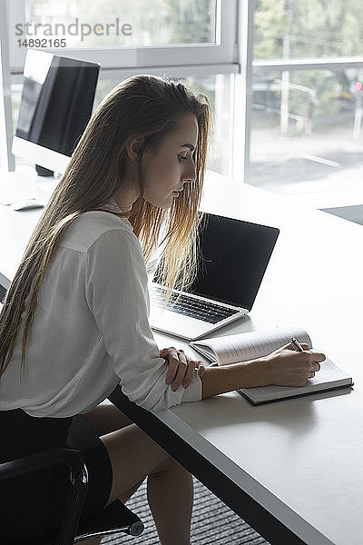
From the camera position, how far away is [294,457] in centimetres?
114

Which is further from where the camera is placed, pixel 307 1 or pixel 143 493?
pixel 307 1

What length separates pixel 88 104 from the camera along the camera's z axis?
2.45 meters

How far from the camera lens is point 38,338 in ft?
4.44

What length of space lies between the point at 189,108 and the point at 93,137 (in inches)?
7.4

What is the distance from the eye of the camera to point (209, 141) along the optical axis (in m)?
1.58

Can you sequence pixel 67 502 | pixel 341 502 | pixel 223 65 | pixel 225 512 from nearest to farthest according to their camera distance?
pixel 341 502 → pixel 67 502 → pixel 225 512 → pixel 223 65

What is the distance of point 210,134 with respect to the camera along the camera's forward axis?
5.22 ft

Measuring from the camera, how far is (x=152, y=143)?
4.58 ft

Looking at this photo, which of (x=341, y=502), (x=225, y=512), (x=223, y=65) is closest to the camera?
(x=341, y=502)

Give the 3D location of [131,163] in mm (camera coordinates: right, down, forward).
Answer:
(-91, -196, 1405)

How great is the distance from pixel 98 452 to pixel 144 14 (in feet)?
10.0

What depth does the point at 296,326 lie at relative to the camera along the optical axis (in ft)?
5.14

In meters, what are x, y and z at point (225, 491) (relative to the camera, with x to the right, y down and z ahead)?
(0.06, 0.32, 1.12)

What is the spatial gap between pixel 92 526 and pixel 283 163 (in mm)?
3494

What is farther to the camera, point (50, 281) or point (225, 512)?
point (225, 512)

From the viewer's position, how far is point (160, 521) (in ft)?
5.15

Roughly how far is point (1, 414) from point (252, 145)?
10.9 ft

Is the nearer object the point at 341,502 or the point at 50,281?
the point at 341,502

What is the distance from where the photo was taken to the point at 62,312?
132 centimetres

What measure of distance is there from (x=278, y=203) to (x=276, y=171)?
6.82ft

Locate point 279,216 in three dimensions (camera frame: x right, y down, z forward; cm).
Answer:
(30, -17, 241)

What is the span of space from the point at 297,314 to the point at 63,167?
1.14m
